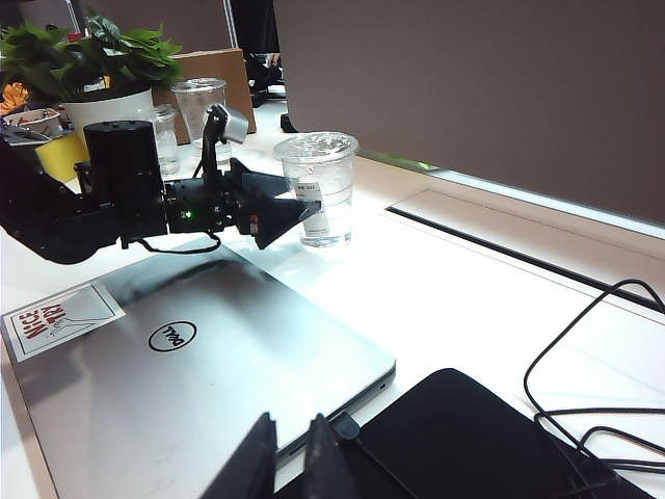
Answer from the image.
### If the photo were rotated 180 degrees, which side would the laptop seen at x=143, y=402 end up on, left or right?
Right

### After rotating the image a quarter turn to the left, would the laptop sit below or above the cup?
Below

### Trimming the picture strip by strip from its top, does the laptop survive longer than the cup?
Yes

